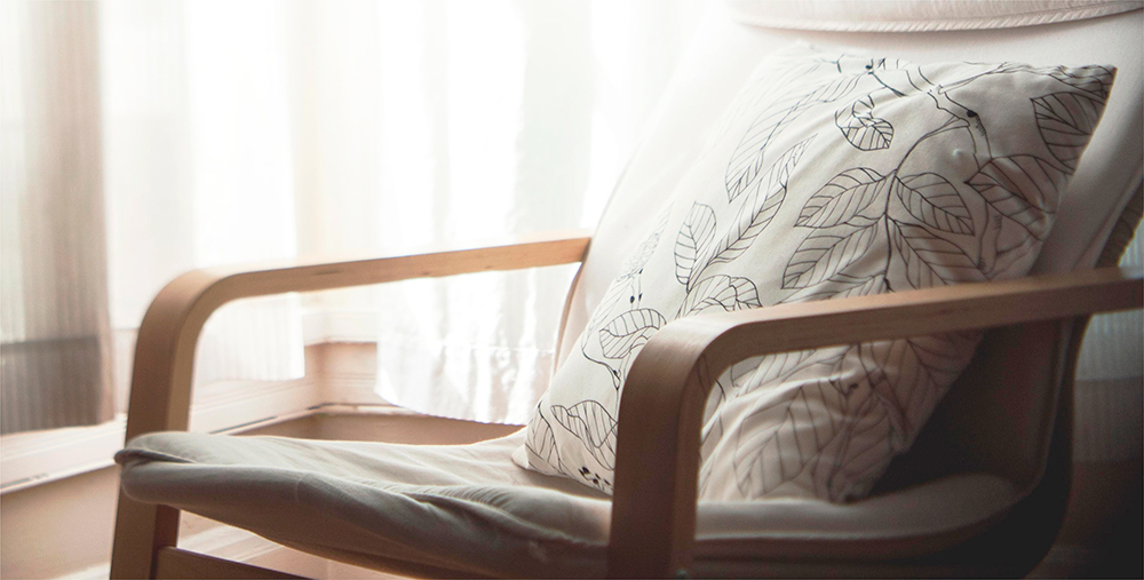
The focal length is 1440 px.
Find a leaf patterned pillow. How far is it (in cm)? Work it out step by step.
Pixel: (829, 237)
Edges: (578, 479), (1109, 68)
Span in the image = sqrt((1109 - 578)**2 + (479 - 68)**2) = 671 px
Actual span ~ 60.1 cm
Distance = focal length * actual span / span in the image = 1440 * 60.1 / 671 = 129.0 cm
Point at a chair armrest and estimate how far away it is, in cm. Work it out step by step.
Pixel: (281, 278)
Edges: (137, 357), (587, 233)
Span in the image = sqrt((587 - 137)**2 + (357 - 233)**2) = 467 px
Actual span ~ 46.6 cm
Distance = focal length * actual span / span in the image = 1440 * 46.6 / 467 = 143.7 cm
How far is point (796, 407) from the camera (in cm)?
121.6
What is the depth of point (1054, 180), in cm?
125.8
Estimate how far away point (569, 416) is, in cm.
141.7
